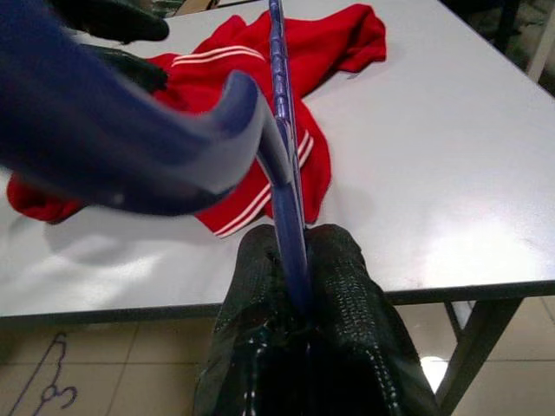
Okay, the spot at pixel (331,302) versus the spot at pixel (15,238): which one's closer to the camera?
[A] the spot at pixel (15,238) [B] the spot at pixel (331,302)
[B]
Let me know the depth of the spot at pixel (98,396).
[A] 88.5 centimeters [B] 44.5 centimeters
[A]
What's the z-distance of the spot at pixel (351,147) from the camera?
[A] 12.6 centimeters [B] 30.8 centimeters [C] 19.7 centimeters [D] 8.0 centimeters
[B]
